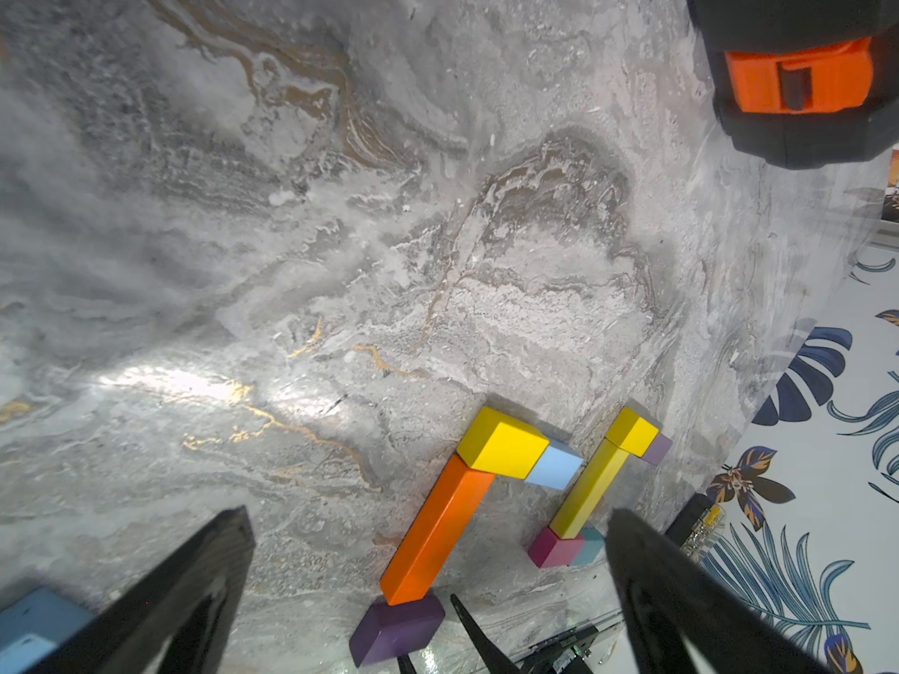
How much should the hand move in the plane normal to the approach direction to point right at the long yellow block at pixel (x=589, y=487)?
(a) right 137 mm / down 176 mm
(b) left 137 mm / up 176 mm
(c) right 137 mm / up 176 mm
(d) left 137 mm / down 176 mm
(a)
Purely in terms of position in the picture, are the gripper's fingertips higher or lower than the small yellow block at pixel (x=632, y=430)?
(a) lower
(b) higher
(a)
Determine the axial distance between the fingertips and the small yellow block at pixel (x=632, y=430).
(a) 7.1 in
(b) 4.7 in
(a)
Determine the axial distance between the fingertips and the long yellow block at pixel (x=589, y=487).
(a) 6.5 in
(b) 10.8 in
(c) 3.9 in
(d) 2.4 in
(a)
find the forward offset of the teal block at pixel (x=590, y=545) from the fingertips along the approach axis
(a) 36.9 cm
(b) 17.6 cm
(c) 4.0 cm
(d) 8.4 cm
(b)
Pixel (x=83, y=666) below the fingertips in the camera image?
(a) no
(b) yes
(b)
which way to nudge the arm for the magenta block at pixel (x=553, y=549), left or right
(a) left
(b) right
(b)
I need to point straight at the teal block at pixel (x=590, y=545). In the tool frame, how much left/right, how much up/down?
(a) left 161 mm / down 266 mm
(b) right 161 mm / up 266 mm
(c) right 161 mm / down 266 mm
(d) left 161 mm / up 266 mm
(c)
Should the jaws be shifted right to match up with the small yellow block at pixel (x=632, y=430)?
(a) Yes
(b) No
(a)
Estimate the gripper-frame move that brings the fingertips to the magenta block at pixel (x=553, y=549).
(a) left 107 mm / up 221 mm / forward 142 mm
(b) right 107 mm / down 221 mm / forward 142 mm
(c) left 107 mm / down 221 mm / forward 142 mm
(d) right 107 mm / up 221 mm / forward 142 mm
(b)
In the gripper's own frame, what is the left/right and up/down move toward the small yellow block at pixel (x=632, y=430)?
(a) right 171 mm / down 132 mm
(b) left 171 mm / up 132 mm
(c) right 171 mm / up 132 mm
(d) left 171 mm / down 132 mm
(a)
